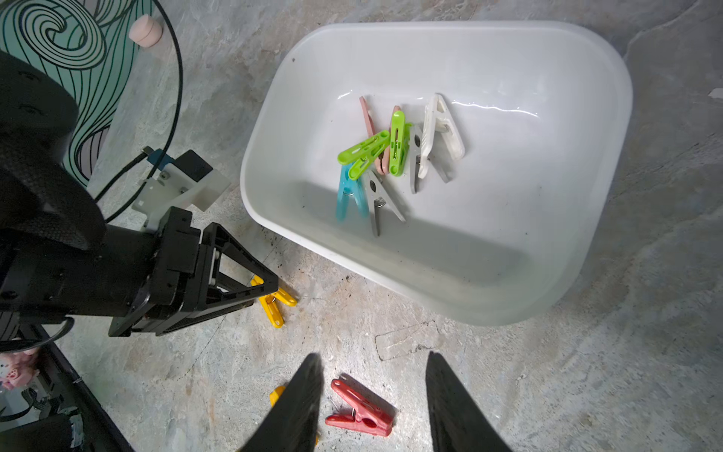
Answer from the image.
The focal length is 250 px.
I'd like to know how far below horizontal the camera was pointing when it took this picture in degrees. 64°.
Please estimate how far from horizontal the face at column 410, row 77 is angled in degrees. 77°.
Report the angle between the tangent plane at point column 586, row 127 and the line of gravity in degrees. 4°.
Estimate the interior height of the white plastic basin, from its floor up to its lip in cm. 6.4 centimeters.
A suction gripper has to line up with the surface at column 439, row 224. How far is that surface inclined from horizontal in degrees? 1°.
